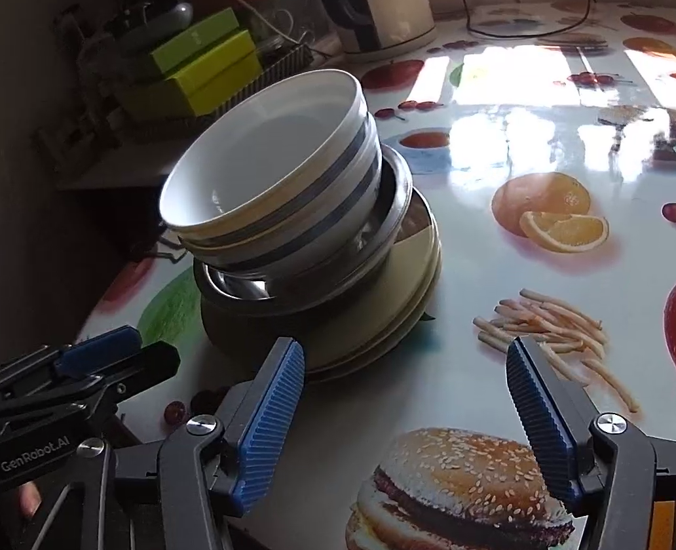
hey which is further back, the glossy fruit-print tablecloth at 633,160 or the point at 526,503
glossy fruit-print tablecloth at 633,160
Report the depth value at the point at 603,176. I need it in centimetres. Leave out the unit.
21.9
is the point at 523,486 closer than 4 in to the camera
no
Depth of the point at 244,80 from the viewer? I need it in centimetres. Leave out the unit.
55.2
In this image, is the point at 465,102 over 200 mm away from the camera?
yes
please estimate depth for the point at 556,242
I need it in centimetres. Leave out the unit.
20.4
